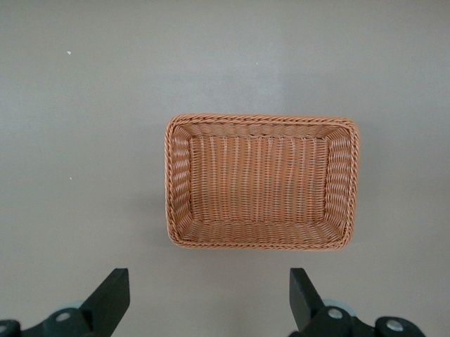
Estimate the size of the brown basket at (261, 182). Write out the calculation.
Real size ≈ 33.8 cm
Edges: (166, 180), (356, 184)
Apparent size = √((356 − 166)² + (184 − 180)²) = 190 px
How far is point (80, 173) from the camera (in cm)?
54.5
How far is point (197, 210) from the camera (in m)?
0.549
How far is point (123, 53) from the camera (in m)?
0.515
